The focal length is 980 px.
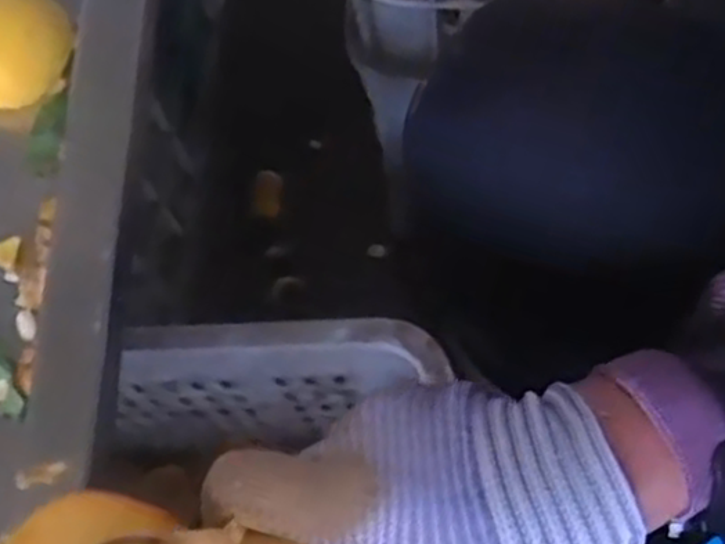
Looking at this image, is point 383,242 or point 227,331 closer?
point 227,331

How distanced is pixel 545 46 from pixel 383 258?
0.49 meters

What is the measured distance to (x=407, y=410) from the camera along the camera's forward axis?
0.31m

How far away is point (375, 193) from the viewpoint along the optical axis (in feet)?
3.02

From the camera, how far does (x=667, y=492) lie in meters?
0.30

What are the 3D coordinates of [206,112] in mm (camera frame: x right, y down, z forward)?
(-135, -139, 888)

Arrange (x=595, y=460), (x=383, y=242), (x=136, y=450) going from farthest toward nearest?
(x=383, y=242) > (x=136, y=450) > (x=595, y=460)

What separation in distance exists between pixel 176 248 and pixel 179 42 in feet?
0.60

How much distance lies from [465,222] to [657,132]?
0.09 metres

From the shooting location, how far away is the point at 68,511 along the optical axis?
289 mm

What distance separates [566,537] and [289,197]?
0.64 meters

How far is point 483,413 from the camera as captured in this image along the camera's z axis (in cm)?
31.8

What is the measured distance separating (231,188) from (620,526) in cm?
63.8

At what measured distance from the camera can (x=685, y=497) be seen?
0.30m

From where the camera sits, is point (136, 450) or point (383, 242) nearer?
point (136, 450)

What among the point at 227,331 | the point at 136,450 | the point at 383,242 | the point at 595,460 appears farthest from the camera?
the point at 383,242

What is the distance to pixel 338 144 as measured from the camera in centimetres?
91.8

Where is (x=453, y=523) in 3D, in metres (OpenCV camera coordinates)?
(0.027, 0.074, 0.285)

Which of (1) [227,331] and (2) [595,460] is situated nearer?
(2) [595,460]

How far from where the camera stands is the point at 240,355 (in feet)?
1.84

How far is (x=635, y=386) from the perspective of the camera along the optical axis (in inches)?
12.33

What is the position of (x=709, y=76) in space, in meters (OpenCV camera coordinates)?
(0.139, -0.078, 0.388)

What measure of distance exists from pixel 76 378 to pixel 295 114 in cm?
56.4
